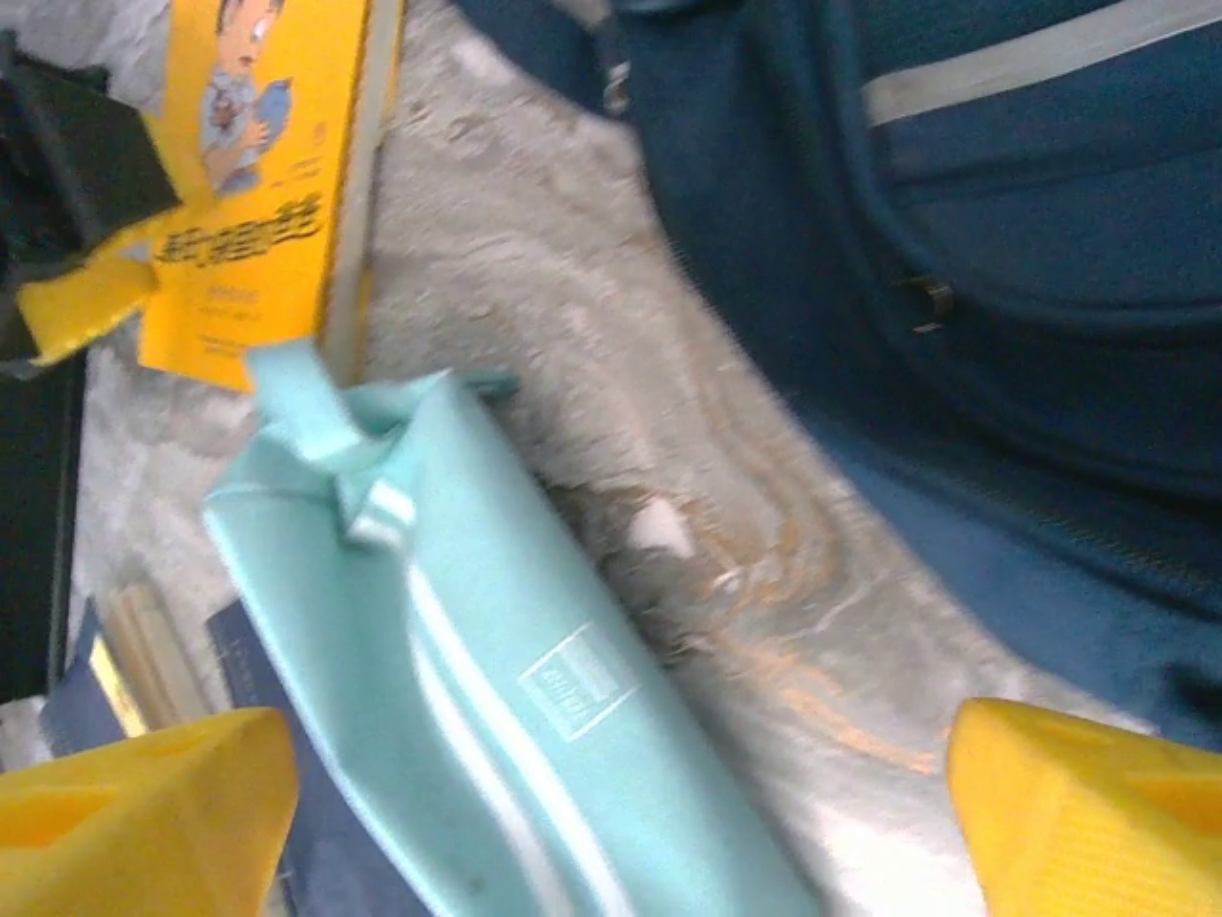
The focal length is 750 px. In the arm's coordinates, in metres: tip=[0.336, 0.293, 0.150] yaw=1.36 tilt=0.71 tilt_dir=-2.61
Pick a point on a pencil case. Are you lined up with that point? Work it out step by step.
Pencil case: pixel (478, 669)
Going straight down, the gripper lands at: (860, 604)
Offset right in the picture ~ -0.100 m
Offset up in the picture ~ -0.019 m
Picture right, in the arm's axes = (cos(yaw), sin(yaw)) = (cos(1.36), sin(1.36)) = (0.209, 0.978)
Picture up, in the arm's axes = (-sin(yaw), cos(yaw)) = (-0.978, 0.209)
Move = offset right * picture right + offset up * picture up = -0.100 * (0.209, 0.978) + (-0.019) * (-0.978, 0.209) = (-0.002, -0.102) m
New position = tip + move = (0.336, 0.293) + (-0.002, -0.102) = (0.334, 0.191) m
Distance to move = sqrt((-0.002)**2 + (-0.102)**2) = 0.102 m
Lined up (within 0.02 m)? 0.102 >= 0.02, so no
